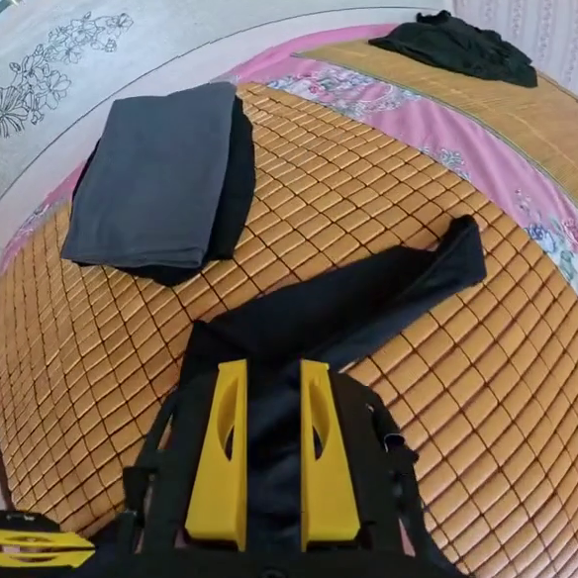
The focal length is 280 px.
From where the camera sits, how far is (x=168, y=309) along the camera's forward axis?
323mm

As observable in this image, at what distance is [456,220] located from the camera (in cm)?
32.0

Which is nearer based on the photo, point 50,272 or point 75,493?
point 75,493

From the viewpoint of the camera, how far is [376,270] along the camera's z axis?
0.300 metres

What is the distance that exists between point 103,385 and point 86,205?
0.266 m

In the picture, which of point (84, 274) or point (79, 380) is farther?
point (84, 274)

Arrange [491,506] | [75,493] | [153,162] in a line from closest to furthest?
[491,506], [75,493], [153,162]

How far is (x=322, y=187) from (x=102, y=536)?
1.740ft

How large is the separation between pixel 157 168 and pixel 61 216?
381 millimetres

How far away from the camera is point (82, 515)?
205mm

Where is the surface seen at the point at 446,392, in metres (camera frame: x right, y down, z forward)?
(0.155, 0.091, 0.231)

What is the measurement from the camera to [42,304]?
1.295 feet

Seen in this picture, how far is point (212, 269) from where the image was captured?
1.116 feet

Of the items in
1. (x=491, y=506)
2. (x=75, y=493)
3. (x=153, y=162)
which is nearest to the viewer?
(x=491, y=506)

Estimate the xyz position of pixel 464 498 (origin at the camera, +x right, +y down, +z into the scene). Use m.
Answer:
(0.174, 0.183, 0.179)

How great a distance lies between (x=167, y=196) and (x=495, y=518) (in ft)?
1.721

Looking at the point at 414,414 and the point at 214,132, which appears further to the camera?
the point at 214,132

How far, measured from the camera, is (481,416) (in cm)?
21.5

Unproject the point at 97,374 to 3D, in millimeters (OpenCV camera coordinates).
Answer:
(-252, 98, 298)

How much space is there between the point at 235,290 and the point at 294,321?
0.267ft

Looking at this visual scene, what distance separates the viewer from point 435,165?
0.382 metres

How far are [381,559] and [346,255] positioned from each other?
0.995 ft

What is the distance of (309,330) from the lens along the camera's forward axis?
27.8 centimetres
